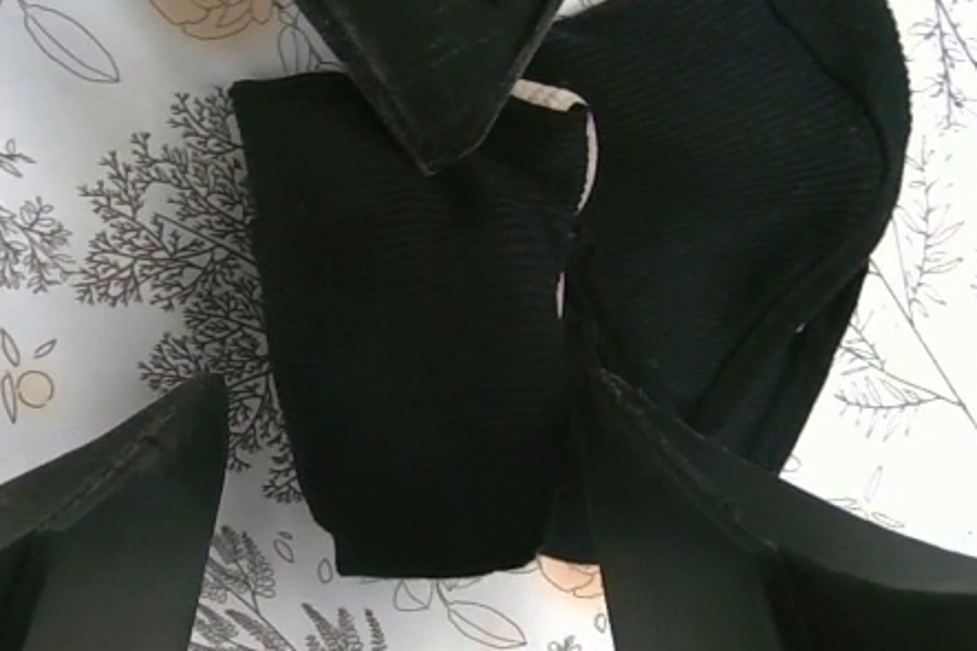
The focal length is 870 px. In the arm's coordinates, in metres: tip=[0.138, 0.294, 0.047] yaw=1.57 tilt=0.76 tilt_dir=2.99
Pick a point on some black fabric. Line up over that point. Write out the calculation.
Black fabric: at (746, 91)
Going straight down, the gripper lands at: (398, 385)
Offset right in the picture: about 0.072 m
Offset up in the picture: about 0.055 m
Picture right, in the arm's axes = (cos(yaw), sin(yaw)) = (cos(1.57), sin(1.57)) = (0.001, 1.000)
Picture up, in the arm's axes = (-sin(yaw), cos(yaw)) = (-1.000, 0.001)
Move = offset right * picture right + offset up * picture up = 0.072 * (0.001, 1.000) + 0.055 * (-1.000, 0.001) = (-0.055, 0.072) m
Goal = tip + move = (0.138, 0.294) + (-0.055, 0.072) = (0.083, 0.366) m
Distance to move = sqrt((-0.055)^2 + 0.072^2) = 0.091 m
Lined up already (within 0.02 m)? 0.091 >= 0.02, so no
